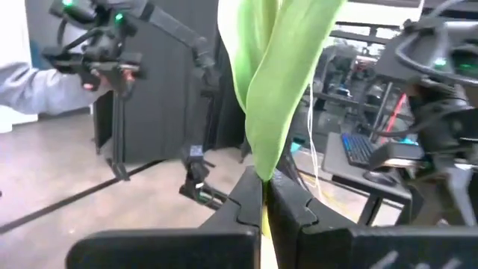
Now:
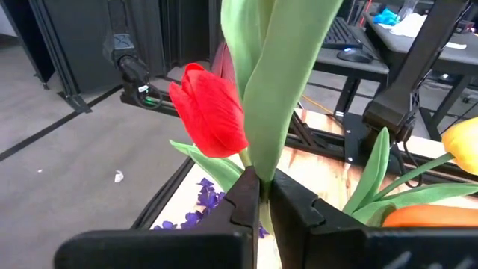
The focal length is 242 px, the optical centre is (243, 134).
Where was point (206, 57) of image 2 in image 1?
[238, 145]
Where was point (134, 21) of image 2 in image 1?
[186, 110]
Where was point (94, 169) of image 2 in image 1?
hidden
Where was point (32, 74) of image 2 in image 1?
[90, 138]
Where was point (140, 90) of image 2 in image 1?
[197, 186]
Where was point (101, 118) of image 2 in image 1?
[136, 188]
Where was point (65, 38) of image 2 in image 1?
[129, 117]
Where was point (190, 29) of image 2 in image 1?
[230, 121]
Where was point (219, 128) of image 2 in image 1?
out of view
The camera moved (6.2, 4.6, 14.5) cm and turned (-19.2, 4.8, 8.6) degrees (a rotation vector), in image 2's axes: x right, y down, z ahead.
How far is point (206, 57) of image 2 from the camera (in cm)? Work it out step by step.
Match in image 1: (238, 145)
Lens distortion: small
Corrected for the turn = (238, 145) rotated by (19.2, -4.8, -8.6) degrees = (212, 64)
Shift in y = 64 - 57 = 7 px, too small to triangulate
Depth by eye ≈ 291.2 cm
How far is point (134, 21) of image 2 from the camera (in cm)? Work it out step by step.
Match in image 1: (186, 110)
Lens distortion: small
Corrected for the turn = (186, 110) rotated by (19.2, -4.8, -8.6) degrees = (148, 32)
Shift in x = 148 - 134 = 14 px
Pixels from centre = 148 - 243 = -95 px
Depth = (focal length × move right - pixels from centre × move ahead) / shift = (242 × 6.2 - (-95) × 14.5) / 14 = (1500.4 - (-1377.5)) / 14 = 2877.9 / 14 = 205.6 cm
